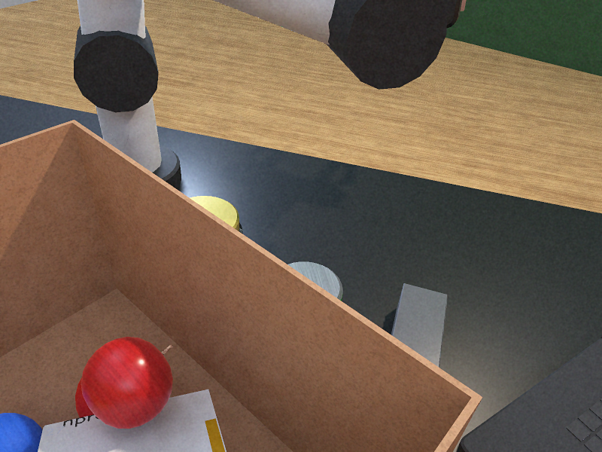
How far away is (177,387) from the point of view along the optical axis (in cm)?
48.1

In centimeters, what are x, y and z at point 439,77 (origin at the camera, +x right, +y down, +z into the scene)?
(78.2, -84.2, 275.7)

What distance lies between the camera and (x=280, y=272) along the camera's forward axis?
0.316m

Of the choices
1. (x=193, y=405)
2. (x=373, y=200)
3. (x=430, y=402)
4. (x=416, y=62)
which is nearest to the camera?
(x=430, y=402)

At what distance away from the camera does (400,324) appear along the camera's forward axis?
0.507m

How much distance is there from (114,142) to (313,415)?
46.7 centimetres

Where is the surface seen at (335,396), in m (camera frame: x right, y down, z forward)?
(0.024, 0.119, 0.341)

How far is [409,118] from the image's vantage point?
2.344 metres

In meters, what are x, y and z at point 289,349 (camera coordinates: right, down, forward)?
(-0.009, 0.090, 0.355)

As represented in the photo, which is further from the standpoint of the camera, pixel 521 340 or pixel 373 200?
pixel 373 200

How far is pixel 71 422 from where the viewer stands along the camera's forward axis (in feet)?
1.220

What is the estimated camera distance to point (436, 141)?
86.15 inches

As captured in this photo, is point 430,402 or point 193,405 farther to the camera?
point 193,405

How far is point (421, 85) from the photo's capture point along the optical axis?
2.654 meters

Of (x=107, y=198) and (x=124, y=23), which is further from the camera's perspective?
(x=124, y=23)

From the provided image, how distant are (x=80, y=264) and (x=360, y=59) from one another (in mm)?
354

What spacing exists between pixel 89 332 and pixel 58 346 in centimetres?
3.2

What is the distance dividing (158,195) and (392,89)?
94.27 inches

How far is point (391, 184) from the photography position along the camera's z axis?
0.780m

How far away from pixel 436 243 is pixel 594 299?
20.3 cm

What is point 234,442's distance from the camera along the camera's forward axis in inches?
17.41

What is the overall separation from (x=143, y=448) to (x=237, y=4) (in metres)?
0.408

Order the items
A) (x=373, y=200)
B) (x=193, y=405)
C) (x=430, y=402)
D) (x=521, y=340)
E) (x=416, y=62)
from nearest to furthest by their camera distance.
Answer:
(x=430, y=402) → (x=193, y=405) → (x=416, y=62) → (x=521, y=340) → (x=373, y=200)
